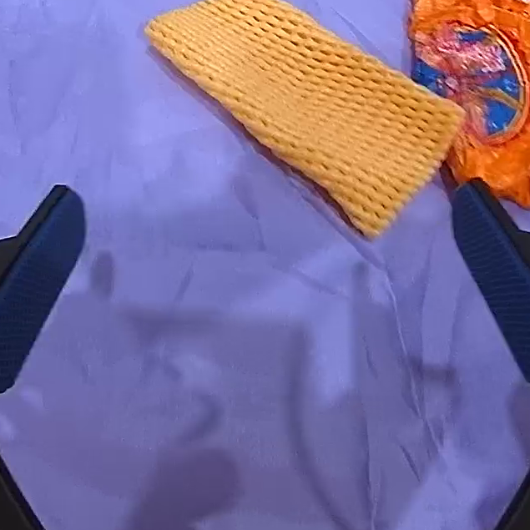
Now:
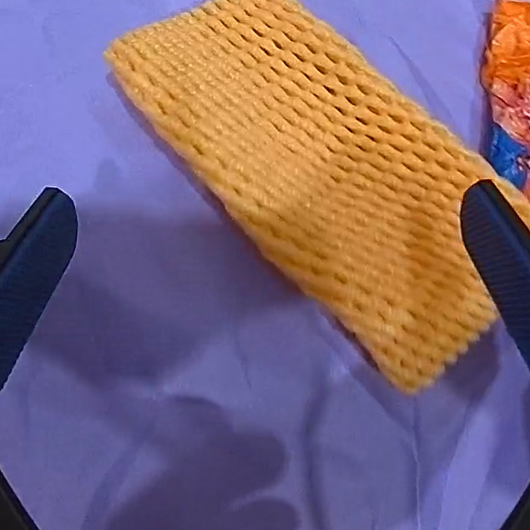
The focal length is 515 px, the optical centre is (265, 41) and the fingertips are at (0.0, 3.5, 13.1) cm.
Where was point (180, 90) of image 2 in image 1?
[196, 46]
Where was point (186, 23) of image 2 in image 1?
[195, 10]
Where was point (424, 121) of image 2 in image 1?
[360, 55]
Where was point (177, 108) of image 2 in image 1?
[194, 55]
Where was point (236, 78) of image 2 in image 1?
[231, 39]
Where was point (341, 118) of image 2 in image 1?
[303, 58]
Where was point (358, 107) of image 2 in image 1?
[313, 51]
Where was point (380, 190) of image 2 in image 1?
[334, 101]
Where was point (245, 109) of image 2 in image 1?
[239, 56]
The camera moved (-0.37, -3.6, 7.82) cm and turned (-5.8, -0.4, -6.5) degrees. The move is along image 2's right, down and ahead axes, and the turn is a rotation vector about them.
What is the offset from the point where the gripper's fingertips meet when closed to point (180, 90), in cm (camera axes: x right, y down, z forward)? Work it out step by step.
Same point in image 1: (196, 46)
Lens distortion: small
Corrected for the turn = (196, 46) rotated by (5.8, 0.4, 6.5) degrees = (202, -14)
Shift in y = -14 - 90 = -104 px
Pixels from centre = -14 - 41 = -55 px
Depth = (focal length * move down - pixels from centre * move ahead) / shift = (515 * (-3.6) - (-55) * 7.82) / (-104) = (-1854 - (-430.1)) / (-104) = -1423.9 / (-104) = 13.7 cm
Right of the camera = (x - centre x) * depth / focal length = (180 - 265) * 13.7 / 515 = -2.3 cm
Down from the camera = (y - centre y) * depth / focal length = (90 - 41) * 13.7 / 515 = 1.3 cm
Offset = (right, down, depth) - fingertips = (-2.3, 1.3, 13.7) - (0.0, 3.5, 13.1) = (-2.3, -2.2, 0.6) cm
If I closed now, would that point be between the fingertips? no
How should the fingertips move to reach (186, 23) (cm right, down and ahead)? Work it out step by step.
Same point in image 1: (195, 10)
Lens distortion: small
Corrected for the turn = (195, 10) rotated by (5.8, 0.4, 6.5) degrees = (205, -50)
Shift in y = -50 - 23 = -73 px
Pixels from centre = -50 - 41 = -91 px
Depth = (focal length * move down - pixels from centre * move ahead) / shift = (515 * (-3.6) - (-91) * 7.82) / (-73) = (-1854 - (-711.62)) / (-73) = -1142.38 / (-73) = 15.6 cm
Right of the camera = (x - centre x) * depth / focal length = (186 - 265) * 15.6 / 515 = -2.4 cm
Down from the camera = (y - centre y) * depth / focal length = (23 - 41) * 15.6 / 515 = -0.5 cm
Offset = (right, down, depth) - fingertips = (-2.4, -0.5, 15.6) - (0.0, 3.5, 13.1) = (-2.4, -4.0, 2.5) cm
If I closed now, would that point be between the fingertips? no
